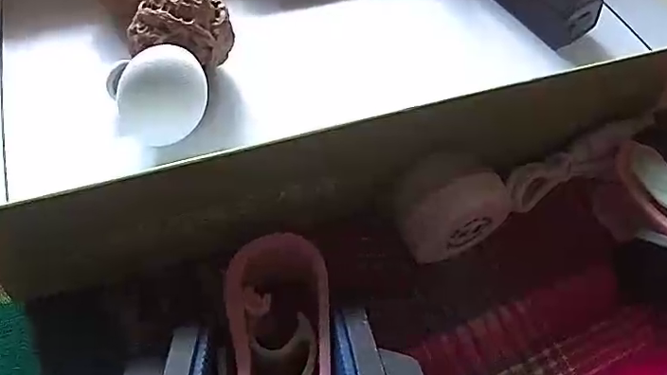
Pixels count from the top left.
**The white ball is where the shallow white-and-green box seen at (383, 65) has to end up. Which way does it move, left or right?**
left

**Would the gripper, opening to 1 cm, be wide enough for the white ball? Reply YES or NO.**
NO

